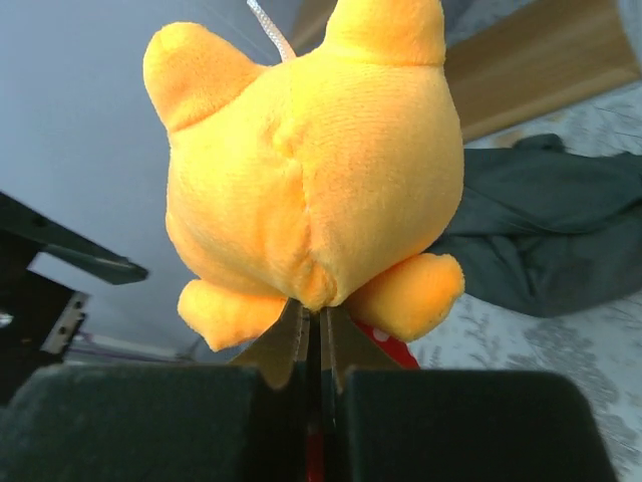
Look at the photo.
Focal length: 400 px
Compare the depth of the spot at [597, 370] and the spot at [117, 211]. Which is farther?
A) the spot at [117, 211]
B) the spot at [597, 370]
A

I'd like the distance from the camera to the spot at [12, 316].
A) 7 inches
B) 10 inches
B

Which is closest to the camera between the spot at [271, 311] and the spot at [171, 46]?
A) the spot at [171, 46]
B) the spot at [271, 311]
A

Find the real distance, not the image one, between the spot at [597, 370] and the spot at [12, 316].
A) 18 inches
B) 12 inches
A

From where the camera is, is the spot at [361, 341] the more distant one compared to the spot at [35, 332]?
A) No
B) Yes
A

